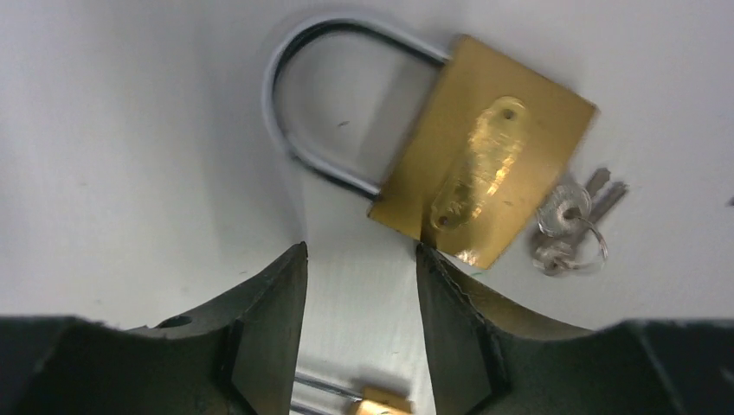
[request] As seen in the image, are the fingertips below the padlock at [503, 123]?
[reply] Yes.
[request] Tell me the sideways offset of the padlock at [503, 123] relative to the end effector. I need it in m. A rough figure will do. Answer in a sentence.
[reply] To line the gripper up with the padlock at [503, 123], it needs to move 0.04 metres to the right.
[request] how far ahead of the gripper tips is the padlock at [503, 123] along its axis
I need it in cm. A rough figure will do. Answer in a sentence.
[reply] To be level with the padlock at [503, 123], the gripper must still advance 1 centimetre.
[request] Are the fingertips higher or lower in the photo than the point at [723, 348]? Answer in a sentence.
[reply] The fingertips are higher in the photo.
